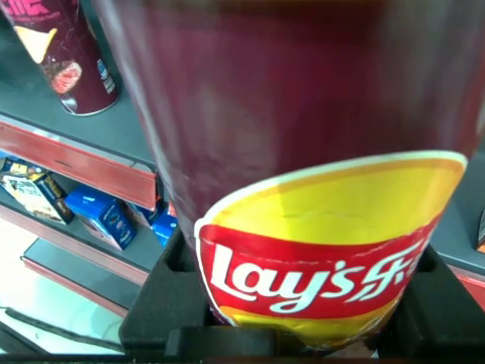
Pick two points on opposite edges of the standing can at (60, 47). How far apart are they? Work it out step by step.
Real size ≈ 6.1 cm
Edge pixels: (37, 63), (90, 28)
Size in pixels = √((90 − 37)² + (63 − 28)²) = 64 px
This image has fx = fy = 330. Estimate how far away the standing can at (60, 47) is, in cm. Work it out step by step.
Depth = focal length × real size ÷ size in pixels = 330 × 6.1 ÷ 64 = 31.5 cm
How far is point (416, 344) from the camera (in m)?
0.071
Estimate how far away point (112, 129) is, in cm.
35.4
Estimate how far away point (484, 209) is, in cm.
24.7
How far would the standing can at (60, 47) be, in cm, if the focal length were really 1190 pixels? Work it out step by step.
Depth = focal length × real size ÷ size in pixels = 1190 × 6.1 ÷ 64 = 113.4 cm
